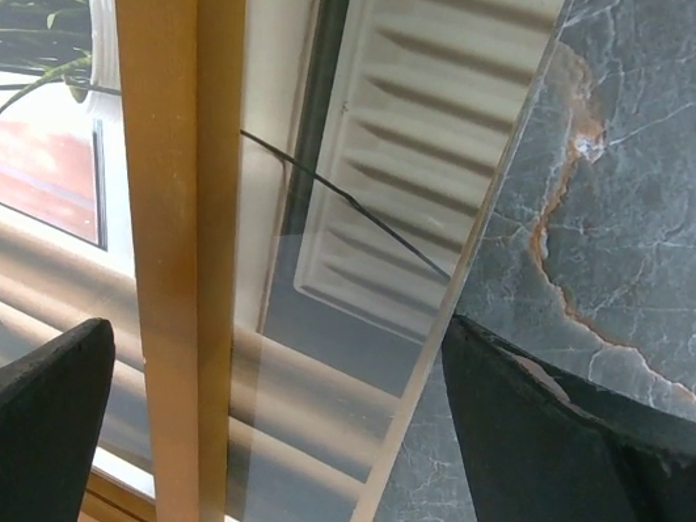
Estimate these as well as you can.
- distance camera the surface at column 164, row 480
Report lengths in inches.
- About 7.9 in
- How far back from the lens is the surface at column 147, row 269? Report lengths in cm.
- About 14.7 cm
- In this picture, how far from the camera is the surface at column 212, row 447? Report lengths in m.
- About 0.198 m
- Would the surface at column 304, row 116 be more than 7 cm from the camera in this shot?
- Yes
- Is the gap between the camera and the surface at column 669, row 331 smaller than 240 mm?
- Yes
